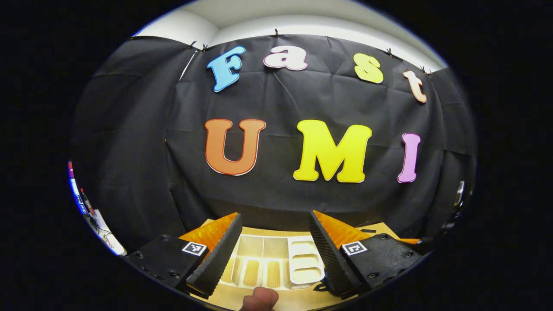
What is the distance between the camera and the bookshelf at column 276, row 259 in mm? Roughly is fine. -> Somewhere near 365 mm.
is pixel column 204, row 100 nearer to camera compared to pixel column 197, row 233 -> nope
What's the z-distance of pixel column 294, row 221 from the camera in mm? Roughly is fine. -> Approximately 594 mm.
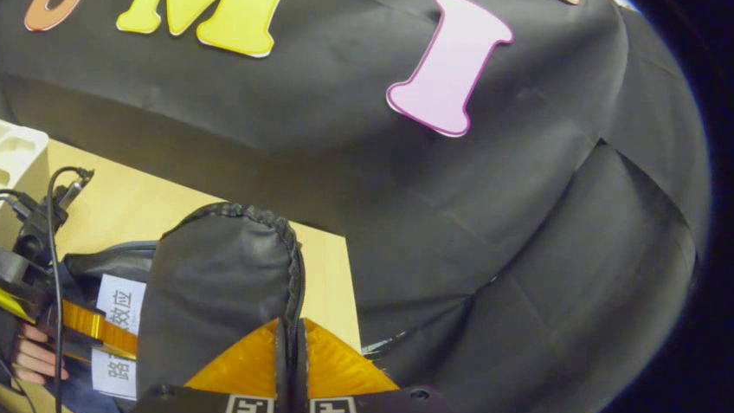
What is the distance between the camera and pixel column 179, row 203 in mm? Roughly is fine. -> Somewhere near 525 mm.
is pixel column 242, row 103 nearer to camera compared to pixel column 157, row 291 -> nope
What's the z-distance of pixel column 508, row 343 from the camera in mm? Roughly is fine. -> Approximately 609 mm.
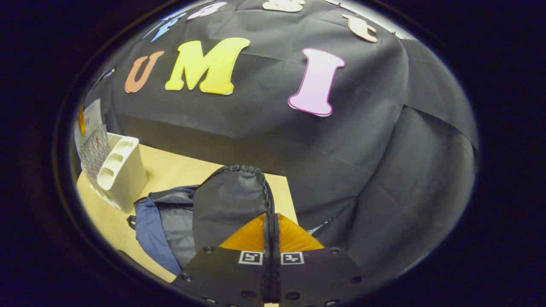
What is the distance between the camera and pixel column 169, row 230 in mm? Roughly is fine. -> Somewhere near 284 mm.
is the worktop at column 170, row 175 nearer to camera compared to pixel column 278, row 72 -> nope
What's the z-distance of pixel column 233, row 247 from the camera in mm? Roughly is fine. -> Approximately 81 mm.
